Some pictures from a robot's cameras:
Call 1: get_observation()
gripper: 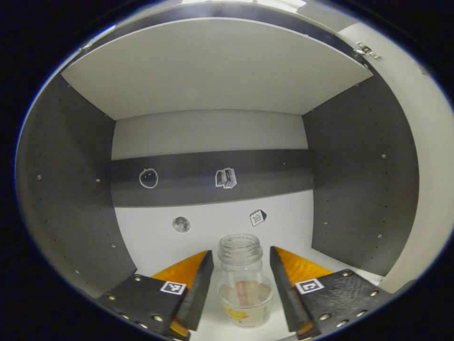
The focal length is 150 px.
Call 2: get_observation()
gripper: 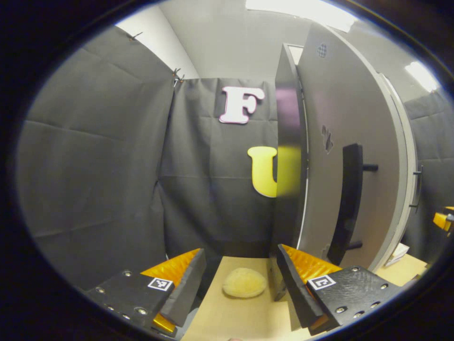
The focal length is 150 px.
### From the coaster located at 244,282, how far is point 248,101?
Straight line: 1140 mm.

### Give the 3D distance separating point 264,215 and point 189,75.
Estimated: 2537 mm.

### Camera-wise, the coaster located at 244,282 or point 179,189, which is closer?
The coaster located at 244,282, it seems.

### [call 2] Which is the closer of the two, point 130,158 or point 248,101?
The nearer one is point 130,158.

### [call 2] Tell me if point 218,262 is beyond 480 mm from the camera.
yes

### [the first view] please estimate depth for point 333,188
Estimated at 275 mm.

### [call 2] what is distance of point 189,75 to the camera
1995 mm, roughly.

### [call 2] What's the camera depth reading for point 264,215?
The depth is 802 mm.

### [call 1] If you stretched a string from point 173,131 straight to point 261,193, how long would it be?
Best guess: 249 mm.

